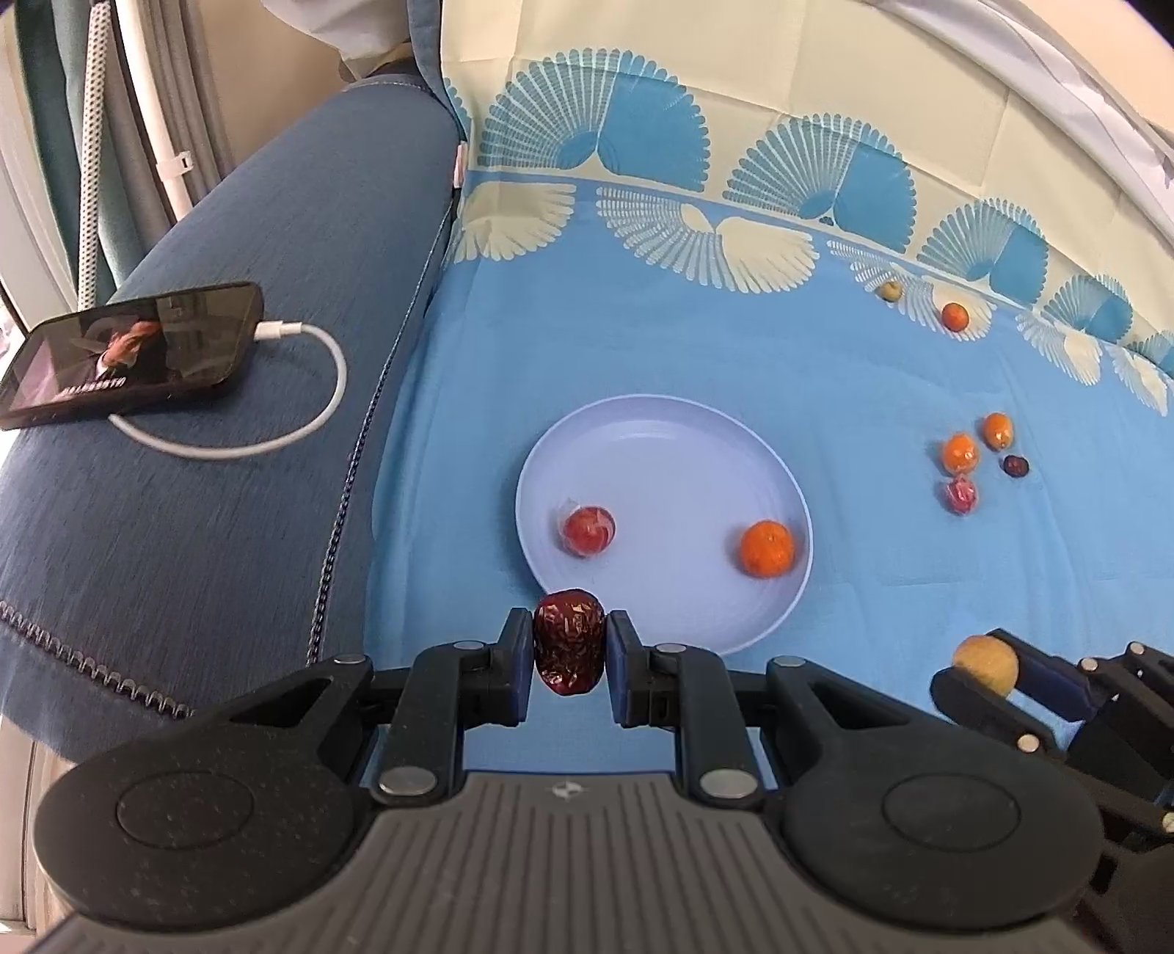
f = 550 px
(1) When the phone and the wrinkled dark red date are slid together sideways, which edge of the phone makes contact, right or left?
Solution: right
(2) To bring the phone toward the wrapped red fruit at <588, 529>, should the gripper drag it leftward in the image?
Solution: no
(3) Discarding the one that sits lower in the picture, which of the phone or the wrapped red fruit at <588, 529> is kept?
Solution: the phone
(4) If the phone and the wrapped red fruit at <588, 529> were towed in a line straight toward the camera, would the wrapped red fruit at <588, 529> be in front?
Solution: no
